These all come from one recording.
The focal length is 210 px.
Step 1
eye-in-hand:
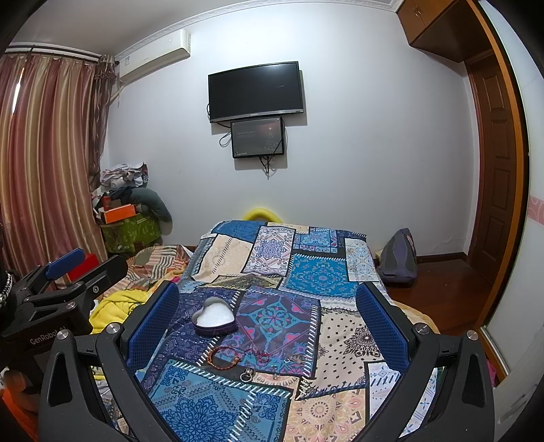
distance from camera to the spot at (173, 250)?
1.226 meters.
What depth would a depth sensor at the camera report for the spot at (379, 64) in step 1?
1.141 meters.
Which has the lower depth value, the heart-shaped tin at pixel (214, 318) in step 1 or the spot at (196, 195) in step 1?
The heart-shaped tin at pixel (214, 318) in step 1.
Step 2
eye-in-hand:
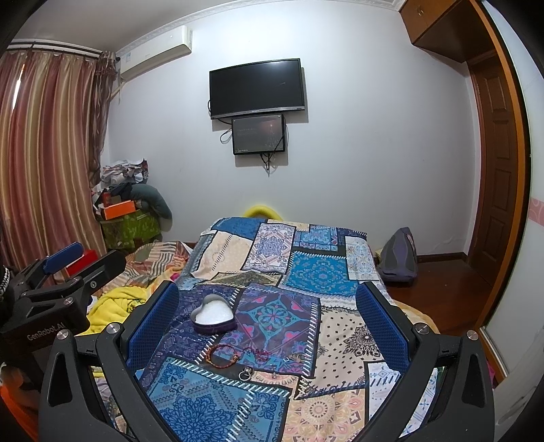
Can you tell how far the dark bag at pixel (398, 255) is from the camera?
1.359 meters.
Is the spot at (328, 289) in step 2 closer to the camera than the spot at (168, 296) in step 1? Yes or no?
No.
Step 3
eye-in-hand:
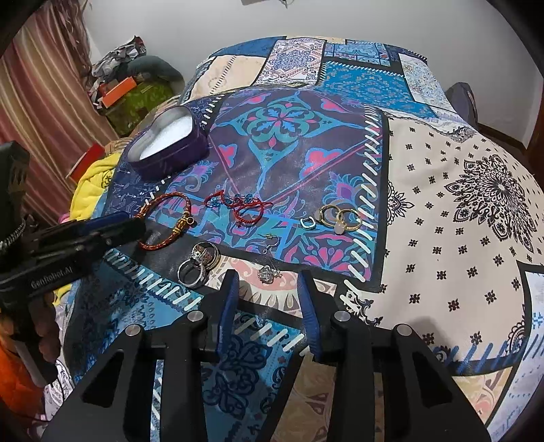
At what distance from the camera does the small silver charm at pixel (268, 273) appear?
0.133 meters.
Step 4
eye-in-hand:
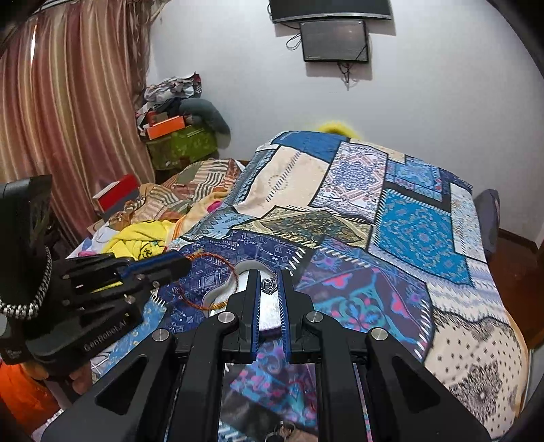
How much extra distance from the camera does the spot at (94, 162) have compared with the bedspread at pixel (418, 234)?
0.832 meters.
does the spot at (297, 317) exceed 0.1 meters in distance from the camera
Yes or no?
No.
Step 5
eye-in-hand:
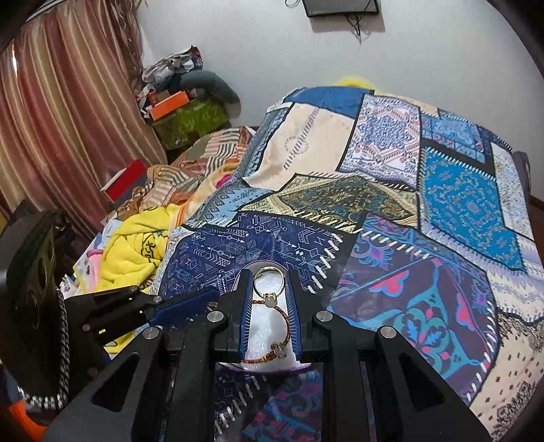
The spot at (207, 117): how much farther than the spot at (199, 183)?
0.622 meters.
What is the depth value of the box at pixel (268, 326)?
0.160 meters.
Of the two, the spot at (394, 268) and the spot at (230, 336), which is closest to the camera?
The spot at (230, 336).
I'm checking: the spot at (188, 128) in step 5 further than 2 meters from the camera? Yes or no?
No.
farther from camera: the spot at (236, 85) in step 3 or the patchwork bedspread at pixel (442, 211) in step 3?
The spot at (236, 85) in step 3.
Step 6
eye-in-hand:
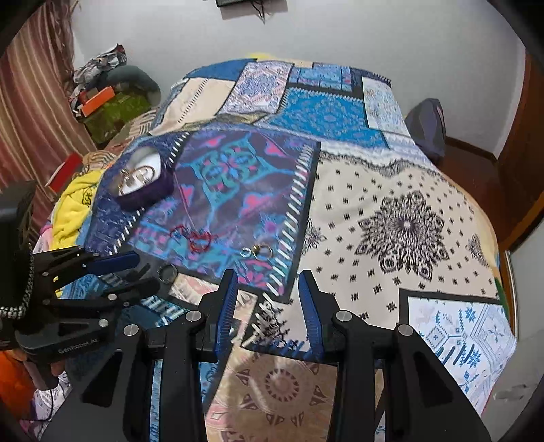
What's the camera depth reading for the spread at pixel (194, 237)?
0.227 meters.
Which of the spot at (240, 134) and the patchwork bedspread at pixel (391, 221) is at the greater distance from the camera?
The spot at (240, 134).
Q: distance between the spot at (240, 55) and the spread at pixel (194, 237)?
1.431 meters.
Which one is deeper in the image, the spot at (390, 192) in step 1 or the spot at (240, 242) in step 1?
The spot at (390, 192) in step 1.
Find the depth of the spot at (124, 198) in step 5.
0.917 meters.
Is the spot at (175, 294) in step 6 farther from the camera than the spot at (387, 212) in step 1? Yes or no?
No.
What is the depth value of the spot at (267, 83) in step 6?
0.544 meters.
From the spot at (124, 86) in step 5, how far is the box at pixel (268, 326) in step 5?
1.973 meters.
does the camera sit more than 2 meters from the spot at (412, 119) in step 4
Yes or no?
No.
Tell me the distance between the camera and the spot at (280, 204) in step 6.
0.227 meters.
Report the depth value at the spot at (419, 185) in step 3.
0.138 meters.
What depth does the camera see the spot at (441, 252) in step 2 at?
1.511 meters.
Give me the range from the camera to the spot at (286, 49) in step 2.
1.240 meters.
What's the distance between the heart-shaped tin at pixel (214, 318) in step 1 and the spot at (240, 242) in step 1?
0.500 meters.
